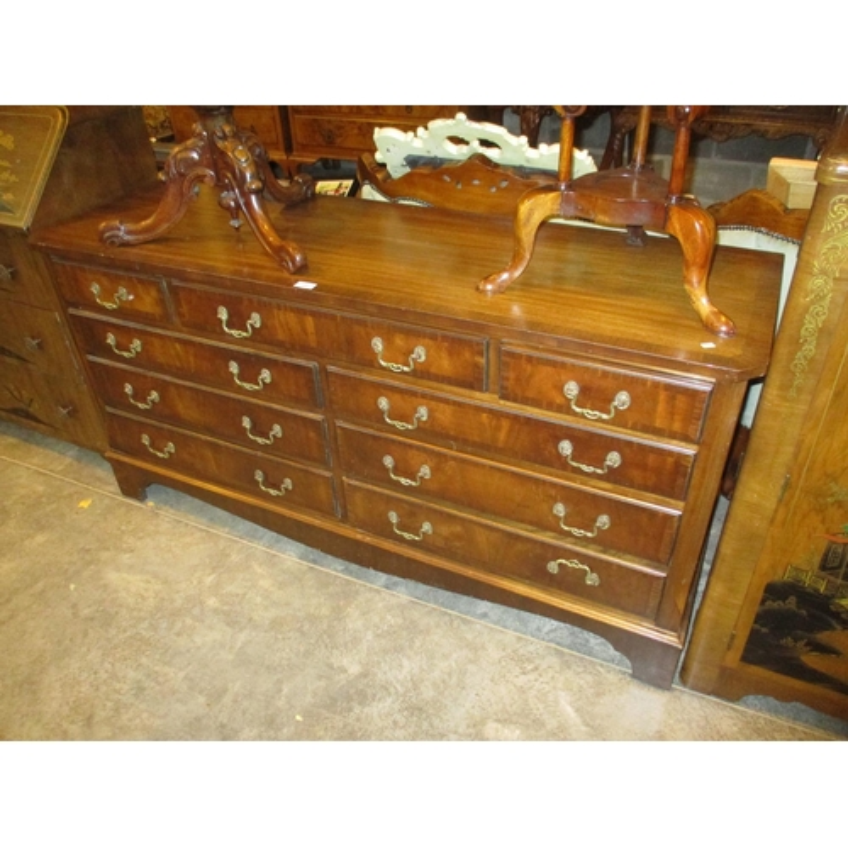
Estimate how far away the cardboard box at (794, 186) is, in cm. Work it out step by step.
Endpoints: (765, 183), (816, 183)
Physical span ≈ 14.1 cm
Span in pixels = 816 − 765 = 51 px
Focal length ≈ 670 px
Distance = focal length × physical span ÷ span in pixels = 670 × 14.1 ÷ 51 = 185.2 cm
